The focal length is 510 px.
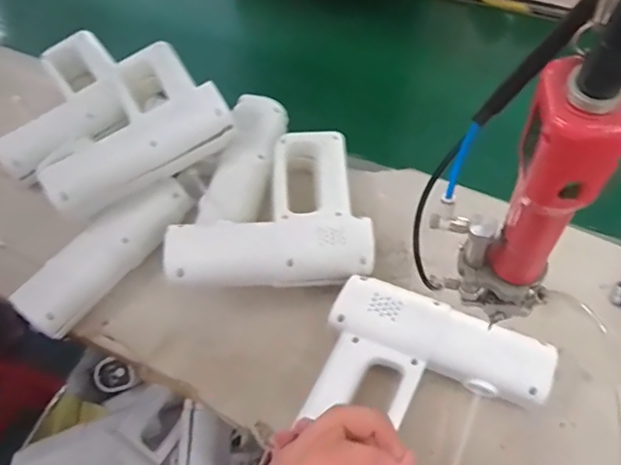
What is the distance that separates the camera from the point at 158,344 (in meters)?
0.57

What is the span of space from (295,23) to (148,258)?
0.64 meters

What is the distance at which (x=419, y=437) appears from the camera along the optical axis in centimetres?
47.2

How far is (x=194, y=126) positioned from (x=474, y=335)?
369 millimetres

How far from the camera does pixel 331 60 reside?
42.52 inches

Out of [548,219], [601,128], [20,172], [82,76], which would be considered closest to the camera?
[601,128]

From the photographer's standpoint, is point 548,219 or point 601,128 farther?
point 548,219

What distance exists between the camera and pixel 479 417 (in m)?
0.48

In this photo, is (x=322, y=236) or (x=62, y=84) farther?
(x=62, y=84)

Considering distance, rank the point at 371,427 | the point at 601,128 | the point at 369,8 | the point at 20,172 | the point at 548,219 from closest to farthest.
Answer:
the point at 601,128, the point at 548,219, the point at 371,427, the point at 20,172, the point at 369,8

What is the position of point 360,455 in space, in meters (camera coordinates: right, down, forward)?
(0.028, 0.125, 0.283)

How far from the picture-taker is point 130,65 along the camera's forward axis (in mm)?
668

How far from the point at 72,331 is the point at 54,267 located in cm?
7.4

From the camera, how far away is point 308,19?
1016 mm

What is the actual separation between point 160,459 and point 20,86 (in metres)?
0.60

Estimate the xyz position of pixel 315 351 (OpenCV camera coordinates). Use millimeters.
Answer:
(6, 121, 518)

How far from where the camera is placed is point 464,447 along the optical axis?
1.537 ft

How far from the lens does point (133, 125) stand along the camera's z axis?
57.0cm

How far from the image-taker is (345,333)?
0.49 m

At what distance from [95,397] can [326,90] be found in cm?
76.5

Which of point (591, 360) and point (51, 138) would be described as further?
point (51, 138)

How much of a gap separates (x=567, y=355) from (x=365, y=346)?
214mm

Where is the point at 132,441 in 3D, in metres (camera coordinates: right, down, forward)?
(-0.266, 0.313, 0.783)
